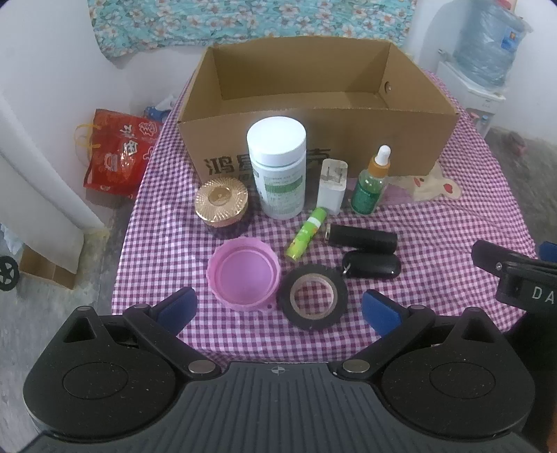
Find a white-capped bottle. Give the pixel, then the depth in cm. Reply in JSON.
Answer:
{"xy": [279, 167], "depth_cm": 23.8}

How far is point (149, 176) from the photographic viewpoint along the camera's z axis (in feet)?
1.177

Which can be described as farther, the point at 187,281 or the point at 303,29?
the point at 303,29

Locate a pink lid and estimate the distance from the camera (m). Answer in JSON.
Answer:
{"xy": [244, 275], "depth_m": 0.285}

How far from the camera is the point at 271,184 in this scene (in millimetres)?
259

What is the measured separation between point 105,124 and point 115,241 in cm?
39.3

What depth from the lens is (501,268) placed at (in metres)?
0.117

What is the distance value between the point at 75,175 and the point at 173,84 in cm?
55.6

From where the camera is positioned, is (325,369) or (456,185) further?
(456,185)

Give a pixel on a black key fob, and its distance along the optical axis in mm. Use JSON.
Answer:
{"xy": [373, 266], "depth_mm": 270}

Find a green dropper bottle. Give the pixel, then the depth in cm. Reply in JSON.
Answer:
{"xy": [371, 183], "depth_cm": 26.9}

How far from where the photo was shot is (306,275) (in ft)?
0.888

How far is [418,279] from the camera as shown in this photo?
273 millimetres

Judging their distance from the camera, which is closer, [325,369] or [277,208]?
[325,369]

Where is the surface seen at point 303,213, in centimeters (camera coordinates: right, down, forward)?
(2.9, -1.8, 32.2)

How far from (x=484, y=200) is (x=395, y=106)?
0.210 metres

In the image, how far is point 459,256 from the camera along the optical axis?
0.280m

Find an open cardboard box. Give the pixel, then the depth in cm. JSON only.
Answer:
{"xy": [313, 139], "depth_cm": 28.1}

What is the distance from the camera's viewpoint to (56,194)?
58.5 centimetres

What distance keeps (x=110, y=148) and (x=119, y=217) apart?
1.015 ft

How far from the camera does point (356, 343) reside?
0.244 meters

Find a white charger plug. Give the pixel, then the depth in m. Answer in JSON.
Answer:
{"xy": [331, 185], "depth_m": 0.281}

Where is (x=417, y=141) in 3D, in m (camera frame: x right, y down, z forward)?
(0.173, -0.108, 0.280)
